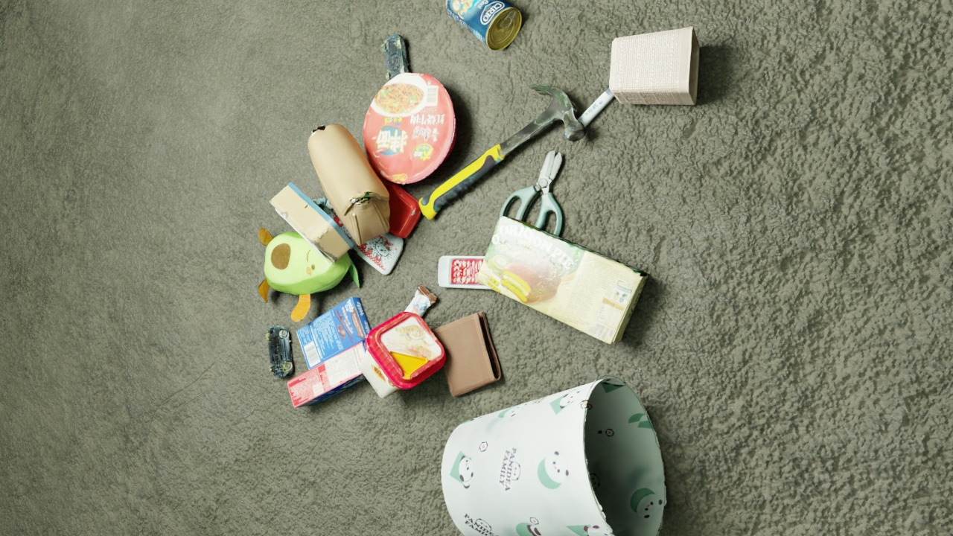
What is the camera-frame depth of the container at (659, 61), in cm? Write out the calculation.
Edge pixels: (610, 66), (698, 66)
Physical size across the line of sight ≈ 12.5 cm
Size in the image = 698 − 610 = 88 px
Focal length ≈ 680 px
Distance = focal length × physical size ÷ size in the image = 680 × 12.5 ÷ 88 = 96.6 cm
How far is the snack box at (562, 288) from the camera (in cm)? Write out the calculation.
Edge pixels: (486, 250), (633, 310)
Physical size across the line of sight ≈ 24.1 cm
Size in the image = √((633 − 486)² + (310 − 250)²) = 159 px
Distance = focal length × physical size ÷ size in the image = 680 × 24.1 ÷ 159 = 103.1 cm
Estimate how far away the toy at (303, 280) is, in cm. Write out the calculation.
Edge pixels: (258, 286), (359, 286)
Physical size across the line of sight ≈ 19.4 cm
Size in the image = 359 − 258 = 101 px
Distance = focal length × physical size ÷ size in the image = 680 × 19.4 ÷ 101 = 130.6 cm
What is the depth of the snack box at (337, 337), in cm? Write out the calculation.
Edge pixels: (301, 347), (365, 314)
Physical size across the line of sight ≈ 13.8 cm
Size in the image = √((365 − 301)² + (347 − 314)²) = 72 px
Distance = focal length × physical size ÷ size in the image = 680 × 13.8 ÷ 72 = 130.3 cm
